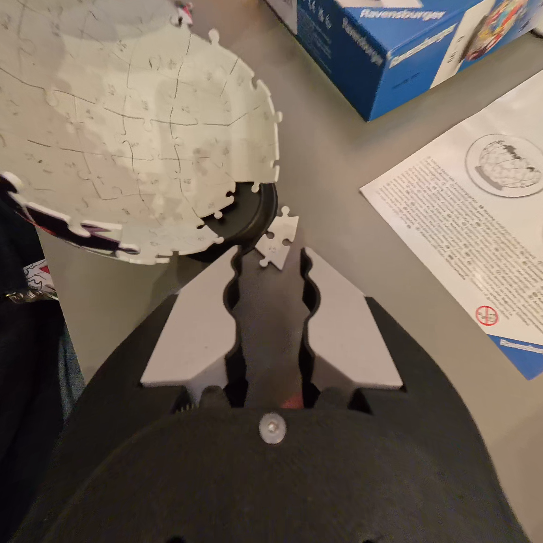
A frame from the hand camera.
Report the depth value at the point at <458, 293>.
Roughly 141 mm.
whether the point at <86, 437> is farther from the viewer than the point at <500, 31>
no
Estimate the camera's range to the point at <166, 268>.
I'd estimate 170 mm.
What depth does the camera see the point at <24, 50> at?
Its depth is about 98 mm.
